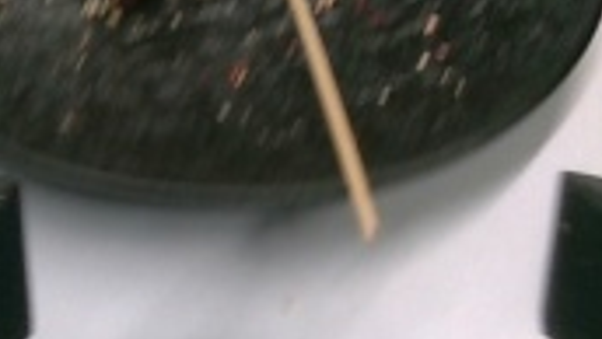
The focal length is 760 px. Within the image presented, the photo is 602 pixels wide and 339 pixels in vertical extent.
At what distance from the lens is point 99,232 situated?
0.167 meters

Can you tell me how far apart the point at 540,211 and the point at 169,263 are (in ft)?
0.289

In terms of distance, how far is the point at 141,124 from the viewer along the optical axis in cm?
16.4

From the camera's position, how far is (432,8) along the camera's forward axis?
0.200m

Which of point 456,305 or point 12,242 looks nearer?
point 12,242

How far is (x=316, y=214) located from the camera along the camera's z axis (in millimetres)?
177

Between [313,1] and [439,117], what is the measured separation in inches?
1.96

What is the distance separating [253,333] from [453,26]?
92 mm

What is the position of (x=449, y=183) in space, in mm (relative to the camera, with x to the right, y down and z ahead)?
(35, 3, 188)

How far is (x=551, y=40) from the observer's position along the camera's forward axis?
7.38 inches

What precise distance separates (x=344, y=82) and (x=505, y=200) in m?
0.047

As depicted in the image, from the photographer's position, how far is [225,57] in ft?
0.605

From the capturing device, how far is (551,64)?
18.2cm

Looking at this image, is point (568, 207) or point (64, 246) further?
point (64, 246)

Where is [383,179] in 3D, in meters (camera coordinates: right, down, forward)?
(0.016, 0.002, 0.161)

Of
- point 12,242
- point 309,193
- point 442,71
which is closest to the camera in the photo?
point 12,242

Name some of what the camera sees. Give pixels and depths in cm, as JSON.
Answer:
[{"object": "thin pale wooden skewer", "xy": [299, 5], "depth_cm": 19.8}]

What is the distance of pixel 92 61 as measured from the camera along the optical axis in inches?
6.96
